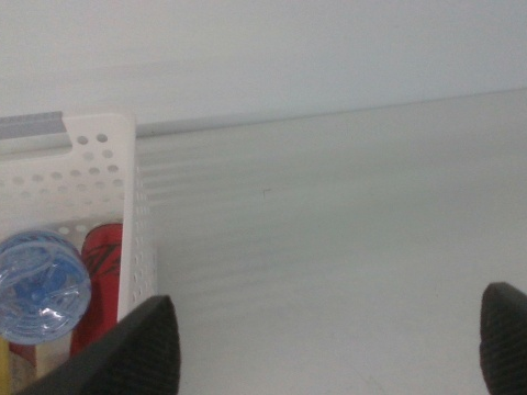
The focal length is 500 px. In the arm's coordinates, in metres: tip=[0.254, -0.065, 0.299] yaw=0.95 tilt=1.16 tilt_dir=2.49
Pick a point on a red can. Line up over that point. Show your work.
Red can: at (102, 261)
Spot straight below the gripper: below the image
Error right in the image ~ -0.160 m
Error up in the image ~ 0.179 m
Image right, in the arm's axes = (cos(yaw), sin(yaw)) = (cos(0.95), sin(0.95)) = (0.582, 0.813)
Image up, in the arm's axes = (-sin(yaw), cos(yaw)) = (-0.813, 0.582)
Move = error right * image right + error up * image up = -0.160 * (0.582, 0.813) + 0.179 * (-0.813, 0.582) = (-0.239, -0.026) m
New position = tip + move = (0.254, -0.065) + (-0.239, -0.026) = (0.015, -0.091) m
Length of the move = sqrt((-0.239)**2 + (-0.026)**2) = 0.240 m
Lined up before the move (within 0.02 m)? 0.240 >= 0.02, so no
